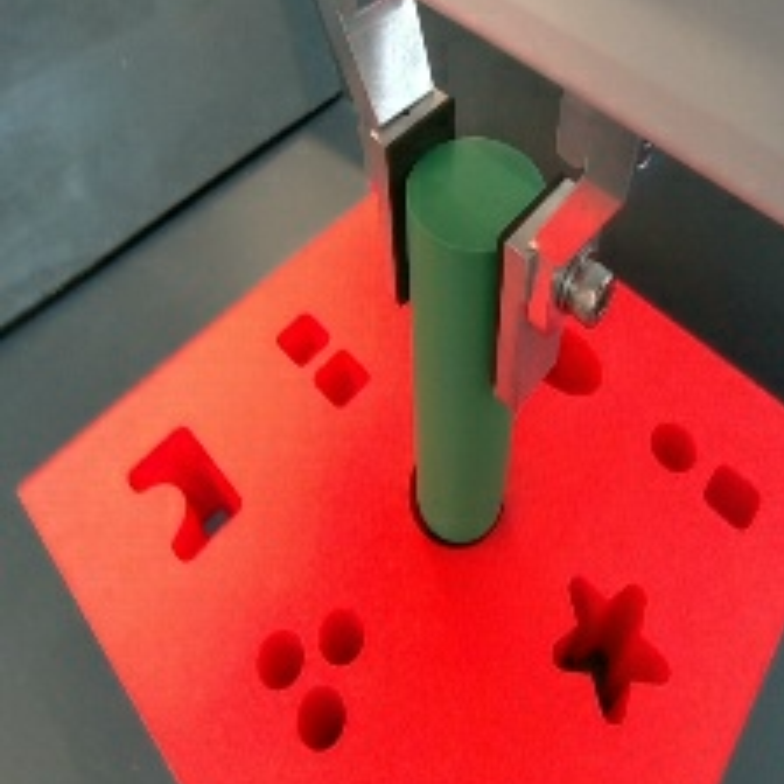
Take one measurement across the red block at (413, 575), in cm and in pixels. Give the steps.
Actual size ~ 24.9 cm
Endpoints: (83, 434), (746, 717)
Size in the image = sqrt((746 - 83)**2 + (717 - 434)**2) = 721 px
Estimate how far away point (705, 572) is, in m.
0.191
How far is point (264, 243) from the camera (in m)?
0.339
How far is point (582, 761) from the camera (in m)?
0.164
